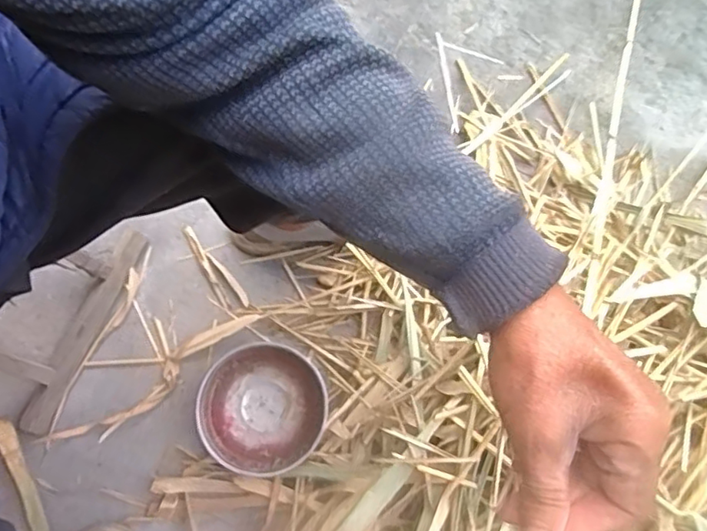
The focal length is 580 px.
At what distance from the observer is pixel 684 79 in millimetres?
938

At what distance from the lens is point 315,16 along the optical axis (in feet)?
0.95

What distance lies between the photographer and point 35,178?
378mm

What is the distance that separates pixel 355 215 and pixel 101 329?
63.2 centimetres

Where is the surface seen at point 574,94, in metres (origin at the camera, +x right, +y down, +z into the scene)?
(0.356, -0.276, 0.932)

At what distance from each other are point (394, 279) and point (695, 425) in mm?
396

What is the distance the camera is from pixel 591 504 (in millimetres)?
277

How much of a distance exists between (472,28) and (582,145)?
0.874 ft

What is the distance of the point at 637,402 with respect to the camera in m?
0.26

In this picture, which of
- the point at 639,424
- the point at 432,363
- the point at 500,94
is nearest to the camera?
the point at 639,424

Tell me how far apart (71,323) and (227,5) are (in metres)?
0.67

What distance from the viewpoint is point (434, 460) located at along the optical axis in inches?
24.79

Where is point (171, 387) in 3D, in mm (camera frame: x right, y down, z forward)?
(-251, 168, 798)

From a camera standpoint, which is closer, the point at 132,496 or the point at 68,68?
the point at 68,68

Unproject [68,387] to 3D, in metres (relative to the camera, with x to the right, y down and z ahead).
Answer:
(-0.388, 0.166, 0.786)

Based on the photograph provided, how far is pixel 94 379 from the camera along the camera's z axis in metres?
0.82

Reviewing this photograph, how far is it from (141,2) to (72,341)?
2.199ft

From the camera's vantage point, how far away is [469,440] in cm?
63.4

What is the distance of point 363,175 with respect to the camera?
284 millimetres

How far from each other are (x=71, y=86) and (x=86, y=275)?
0.51 m

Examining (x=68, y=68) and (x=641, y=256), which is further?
(x=641, y=256)

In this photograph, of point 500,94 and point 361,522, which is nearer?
point 361,522

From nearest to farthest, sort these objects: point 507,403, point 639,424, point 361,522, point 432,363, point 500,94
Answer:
point 639,424 < point 507,403 < point 361,522 < point 432,363 < point 500,94
